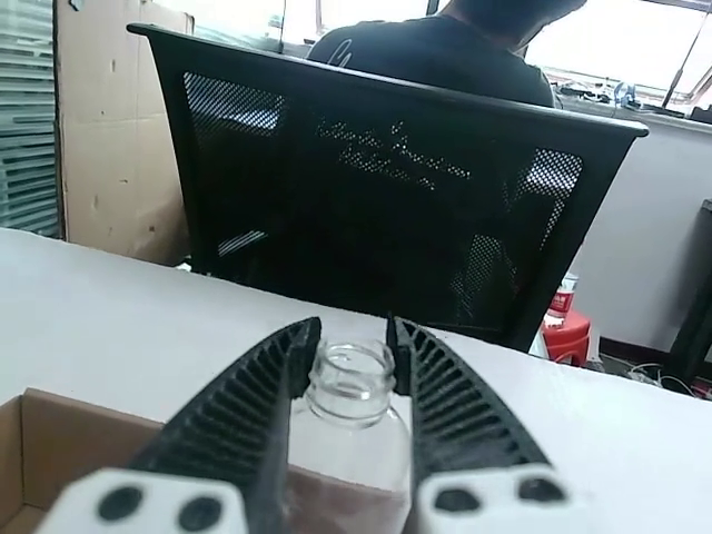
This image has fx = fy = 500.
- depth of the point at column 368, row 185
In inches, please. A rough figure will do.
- 20 in
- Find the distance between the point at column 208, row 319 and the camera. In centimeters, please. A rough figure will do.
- 39 cm
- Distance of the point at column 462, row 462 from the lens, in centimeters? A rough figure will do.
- 8 cm
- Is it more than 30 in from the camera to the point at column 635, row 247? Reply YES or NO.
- YES
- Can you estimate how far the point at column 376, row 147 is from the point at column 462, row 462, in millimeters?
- 427 mm
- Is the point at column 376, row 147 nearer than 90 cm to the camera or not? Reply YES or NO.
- YES
